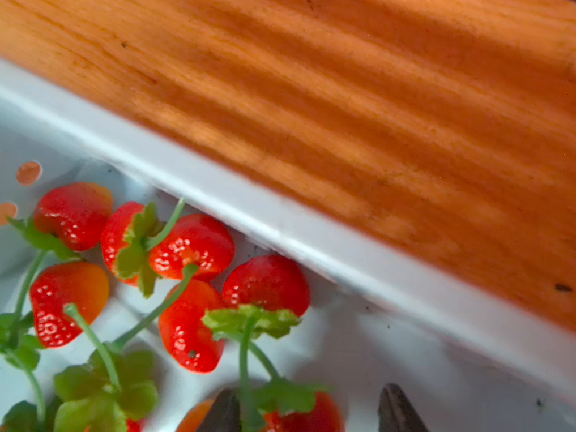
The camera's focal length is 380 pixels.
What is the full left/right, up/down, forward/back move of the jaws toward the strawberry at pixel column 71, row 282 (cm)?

left 7.9 cm / up 0.8 cm / forward 3.6 cm

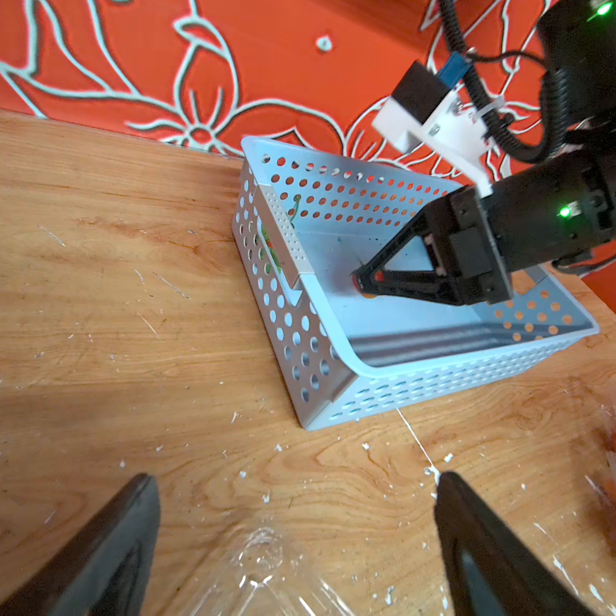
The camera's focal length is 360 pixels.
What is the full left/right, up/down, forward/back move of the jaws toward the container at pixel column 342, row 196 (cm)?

right 4.5 cm / up 0.4 cm / forward 29.4 cm

